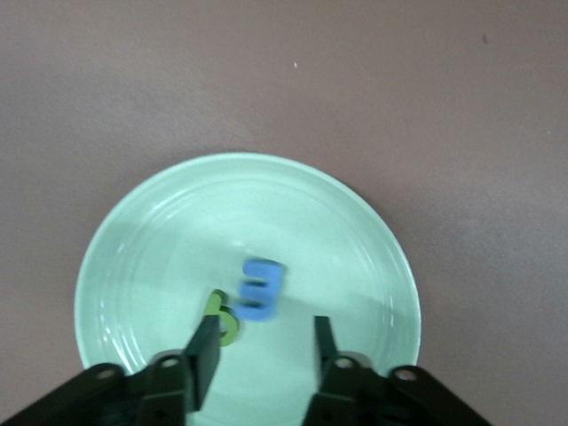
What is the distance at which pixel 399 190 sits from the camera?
21.2 cm

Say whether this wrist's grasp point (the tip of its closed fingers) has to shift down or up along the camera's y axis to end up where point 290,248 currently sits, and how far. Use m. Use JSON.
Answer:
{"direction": "up", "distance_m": 0.043}

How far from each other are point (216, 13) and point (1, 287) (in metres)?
0.227

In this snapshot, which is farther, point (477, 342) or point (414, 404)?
point (477, 342)

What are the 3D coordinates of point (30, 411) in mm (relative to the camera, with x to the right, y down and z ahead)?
(-68, 52, 91)

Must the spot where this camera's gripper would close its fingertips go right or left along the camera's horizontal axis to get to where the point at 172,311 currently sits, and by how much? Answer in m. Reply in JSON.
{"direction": "left", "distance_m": 0.064}

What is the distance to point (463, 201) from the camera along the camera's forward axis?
211 millimetres

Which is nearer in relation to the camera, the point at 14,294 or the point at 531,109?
the point at 531,109

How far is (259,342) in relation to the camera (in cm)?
22.4

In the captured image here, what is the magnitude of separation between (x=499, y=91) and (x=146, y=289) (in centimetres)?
24.7

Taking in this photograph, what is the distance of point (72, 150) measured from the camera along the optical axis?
0.709ft

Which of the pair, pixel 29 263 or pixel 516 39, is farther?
pixel 29 263

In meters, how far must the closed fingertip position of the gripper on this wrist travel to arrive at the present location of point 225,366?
0.079

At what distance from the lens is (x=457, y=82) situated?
0.202 m

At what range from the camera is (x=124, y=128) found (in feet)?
0.700

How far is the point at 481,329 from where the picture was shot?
0.726 feet

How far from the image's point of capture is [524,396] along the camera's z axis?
0.741 ft

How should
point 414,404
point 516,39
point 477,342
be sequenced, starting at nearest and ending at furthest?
point 414,404 → point 516,39 → point 477,342

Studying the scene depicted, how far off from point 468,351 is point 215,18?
0.863ft

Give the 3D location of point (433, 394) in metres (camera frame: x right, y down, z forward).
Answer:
(0.043, 0.052, 0.099)

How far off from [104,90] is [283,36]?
0.376ft

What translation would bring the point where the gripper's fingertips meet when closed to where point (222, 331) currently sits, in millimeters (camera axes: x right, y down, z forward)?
(-31, 11, 54)

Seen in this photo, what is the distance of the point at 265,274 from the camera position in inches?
8.37

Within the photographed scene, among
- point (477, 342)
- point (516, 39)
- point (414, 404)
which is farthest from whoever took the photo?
point (477, 342)

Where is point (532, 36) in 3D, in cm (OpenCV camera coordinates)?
(14.2, -10.4, 19.8)

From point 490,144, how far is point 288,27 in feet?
0.458

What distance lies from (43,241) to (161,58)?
0.465 ft
